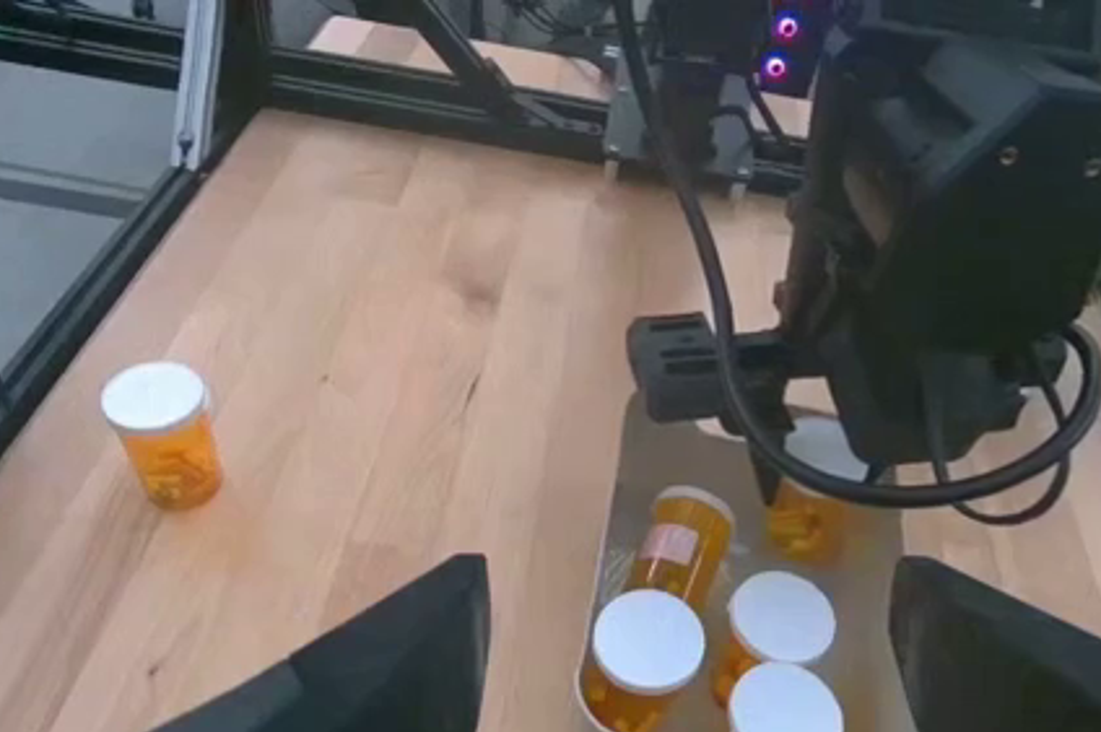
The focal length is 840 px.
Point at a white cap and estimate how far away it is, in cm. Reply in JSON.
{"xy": [780, 709], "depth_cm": 32.8}
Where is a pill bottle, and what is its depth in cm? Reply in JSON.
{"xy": [647, 626], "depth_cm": 34.3}
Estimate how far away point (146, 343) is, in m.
0.497
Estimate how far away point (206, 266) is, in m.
0.550
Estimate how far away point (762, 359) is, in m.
0.328
